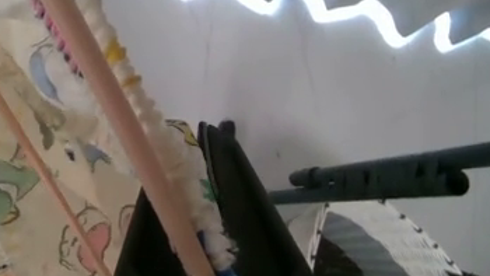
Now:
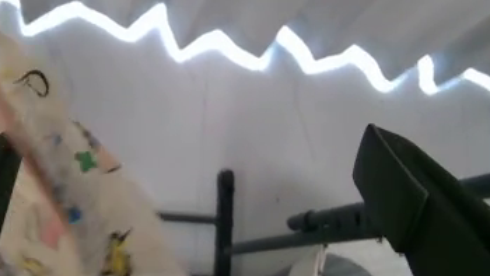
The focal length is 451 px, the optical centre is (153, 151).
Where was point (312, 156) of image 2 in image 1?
[317, 110]
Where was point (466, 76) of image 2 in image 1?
[484, 35]
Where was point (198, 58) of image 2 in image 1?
out of view
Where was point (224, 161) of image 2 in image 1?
[226, 111]
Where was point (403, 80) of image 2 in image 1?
[418, 36]
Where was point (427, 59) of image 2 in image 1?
[446, 16]
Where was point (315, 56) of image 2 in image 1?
[328, 5]
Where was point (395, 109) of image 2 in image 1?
[406, 66]
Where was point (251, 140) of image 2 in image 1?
[255, 91]
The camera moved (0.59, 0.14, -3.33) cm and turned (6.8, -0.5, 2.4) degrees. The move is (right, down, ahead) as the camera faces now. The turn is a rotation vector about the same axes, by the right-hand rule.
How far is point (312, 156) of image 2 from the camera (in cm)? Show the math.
In image 1: (317, 110)
Lens distortion: small
Without the rotation = (317, 110) rotated by (-6.8, 0.5, -2.4) degrees = (320, 157)
Disparity in x = 320 - 312 = 8 px, too small to triangulate
Estimated depth ≈ 118.1 cm
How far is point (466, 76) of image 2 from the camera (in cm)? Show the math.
In image 1: (484, 35)
Lens distortion: too large to triangulate
Estimated depth ≈ 124.6 cm
